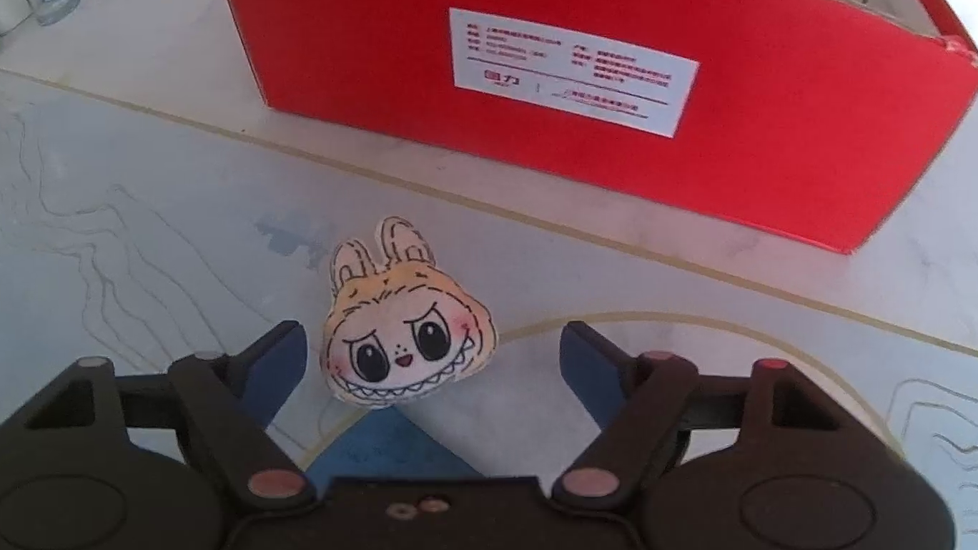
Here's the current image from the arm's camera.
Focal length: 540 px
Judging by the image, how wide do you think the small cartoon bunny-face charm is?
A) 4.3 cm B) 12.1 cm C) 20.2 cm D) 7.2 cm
A
